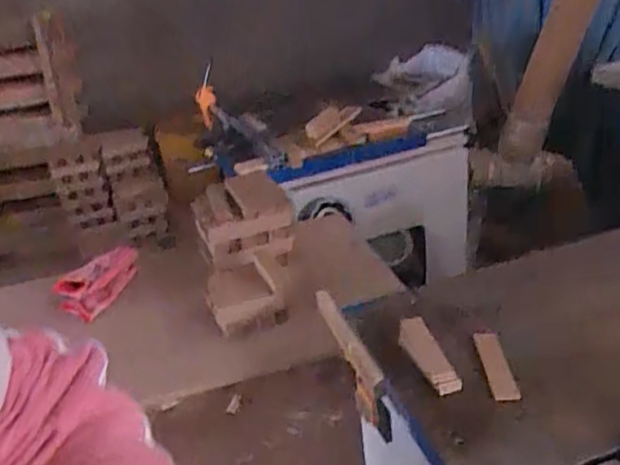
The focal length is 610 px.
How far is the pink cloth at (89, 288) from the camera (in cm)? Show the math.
Endpoints: (58, 296), (137, 251)
Physical span: about 17.5 cm
Apparent span = sqrt((137 - 58)^2 + (296 - 251)^2) = 91 px
Distance = focal length * physical span / apparent span = 610 * 17.5 / 91 = 117.3 cm
